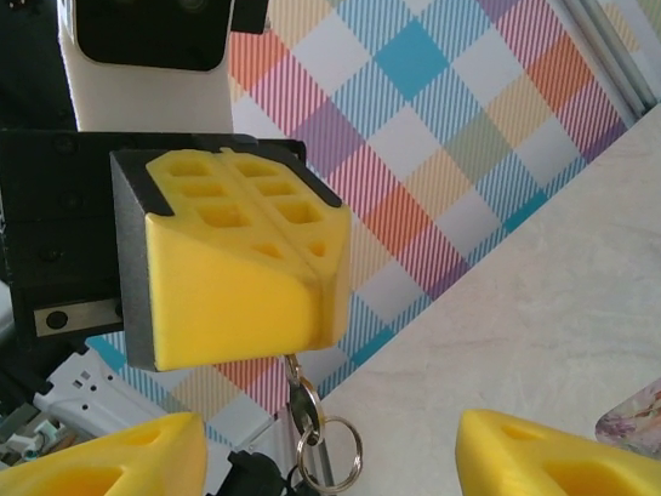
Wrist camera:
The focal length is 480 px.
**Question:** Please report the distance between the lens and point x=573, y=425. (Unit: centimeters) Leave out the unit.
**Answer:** 42.6

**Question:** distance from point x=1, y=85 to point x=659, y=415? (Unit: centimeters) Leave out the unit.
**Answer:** 38.3

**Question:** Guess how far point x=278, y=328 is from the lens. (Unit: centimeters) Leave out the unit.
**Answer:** 9.2

